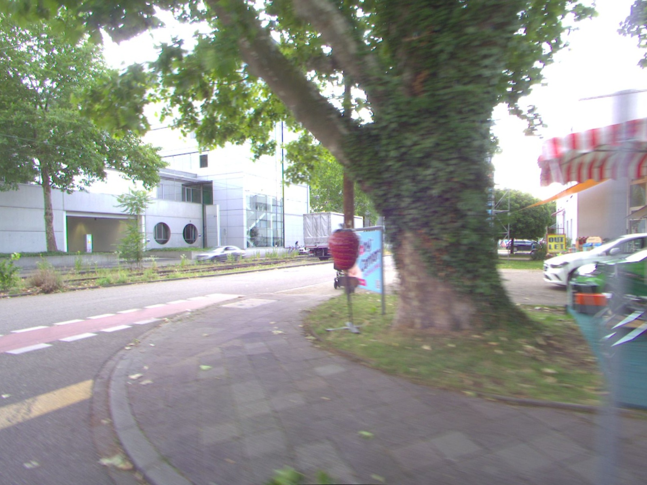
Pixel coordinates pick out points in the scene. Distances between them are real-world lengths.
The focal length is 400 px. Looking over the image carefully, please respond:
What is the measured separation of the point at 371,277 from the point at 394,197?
9.90ft

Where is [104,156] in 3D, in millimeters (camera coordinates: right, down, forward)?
(-13795, -5236, 25743)

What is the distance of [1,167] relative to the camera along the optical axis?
2563 cm

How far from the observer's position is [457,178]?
4.29 meters

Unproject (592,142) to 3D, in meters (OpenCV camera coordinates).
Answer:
(2.52, -0.90, 3.64)

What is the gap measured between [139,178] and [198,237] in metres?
21.4

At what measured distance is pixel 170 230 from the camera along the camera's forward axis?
154 ft

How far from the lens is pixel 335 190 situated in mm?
69355

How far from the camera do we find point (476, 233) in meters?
4.48

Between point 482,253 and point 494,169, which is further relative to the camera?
point 482,253

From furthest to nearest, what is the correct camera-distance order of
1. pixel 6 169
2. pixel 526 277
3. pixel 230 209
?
pixel 230 209 → pixel 6 169 → pixel 526 277

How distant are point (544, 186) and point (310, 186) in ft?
22.7

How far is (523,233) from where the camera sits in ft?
87.1

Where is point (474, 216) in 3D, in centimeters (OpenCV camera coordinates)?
(165, -27, 427)

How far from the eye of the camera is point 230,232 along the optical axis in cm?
4842

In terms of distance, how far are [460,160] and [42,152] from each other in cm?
3370

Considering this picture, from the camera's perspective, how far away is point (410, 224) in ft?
15.7

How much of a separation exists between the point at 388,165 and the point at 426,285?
4.93ft

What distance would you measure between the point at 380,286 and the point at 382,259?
1.69 ft

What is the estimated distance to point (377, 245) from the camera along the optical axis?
733cm

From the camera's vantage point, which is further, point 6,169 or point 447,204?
point 6,169

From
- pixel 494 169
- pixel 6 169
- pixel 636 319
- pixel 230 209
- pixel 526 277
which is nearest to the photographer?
pixel 494 169

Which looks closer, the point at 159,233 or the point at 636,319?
the point at 636,319
